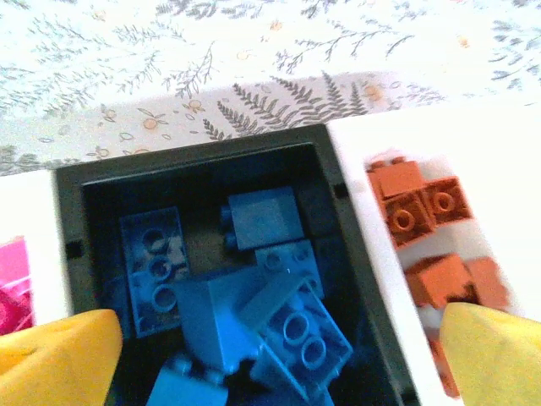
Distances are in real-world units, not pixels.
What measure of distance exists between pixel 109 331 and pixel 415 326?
118 mm

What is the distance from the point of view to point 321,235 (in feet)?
0.548

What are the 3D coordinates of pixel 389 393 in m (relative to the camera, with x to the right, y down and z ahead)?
(0.048, 0.078, 0.134)

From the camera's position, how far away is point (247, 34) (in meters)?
0.260

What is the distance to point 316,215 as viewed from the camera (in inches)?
6.62

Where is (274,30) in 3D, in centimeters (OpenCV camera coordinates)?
(0.1, -14.0, 26.6)

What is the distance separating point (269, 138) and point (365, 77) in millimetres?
159

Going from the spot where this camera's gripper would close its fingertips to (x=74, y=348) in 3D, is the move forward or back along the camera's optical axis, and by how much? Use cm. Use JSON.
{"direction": "back", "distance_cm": 1.8}

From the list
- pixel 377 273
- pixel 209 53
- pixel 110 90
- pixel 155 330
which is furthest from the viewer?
pixel 209 53

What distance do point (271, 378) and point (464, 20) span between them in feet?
1.152

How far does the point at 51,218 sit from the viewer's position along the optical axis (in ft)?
0.406

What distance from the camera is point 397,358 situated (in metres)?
0.134

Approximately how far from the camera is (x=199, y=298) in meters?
0.150

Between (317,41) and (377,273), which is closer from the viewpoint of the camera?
(377,273)

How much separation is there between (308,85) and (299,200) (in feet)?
0.379

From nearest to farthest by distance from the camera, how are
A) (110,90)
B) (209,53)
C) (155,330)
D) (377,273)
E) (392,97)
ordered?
(377,273), (155,330), (110,90), (209,53), (392,97)

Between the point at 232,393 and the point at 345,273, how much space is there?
0.279 feet

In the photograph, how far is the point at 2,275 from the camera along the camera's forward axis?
0.508 feet

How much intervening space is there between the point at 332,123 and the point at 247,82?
0.113 metres

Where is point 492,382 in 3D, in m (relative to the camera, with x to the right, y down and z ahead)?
(0.049, 0.040, 0.073)

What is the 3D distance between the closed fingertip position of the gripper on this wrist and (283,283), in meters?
0.061

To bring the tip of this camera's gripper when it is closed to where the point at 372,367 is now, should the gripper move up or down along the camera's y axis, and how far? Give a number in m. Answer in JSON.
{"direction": "down", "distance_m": 0.037}

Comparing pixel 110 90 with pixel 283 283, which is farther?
pixel 110 90

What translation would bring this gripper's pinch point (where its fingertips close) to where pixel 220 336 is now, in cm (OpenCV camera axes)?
(-2.5, 2.4, 5.0)

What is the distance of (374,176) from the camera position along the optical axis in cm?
20.7

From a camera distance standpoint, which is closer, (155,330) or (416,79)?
(155,330)

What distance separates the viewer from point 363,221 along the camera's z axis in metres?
0.148
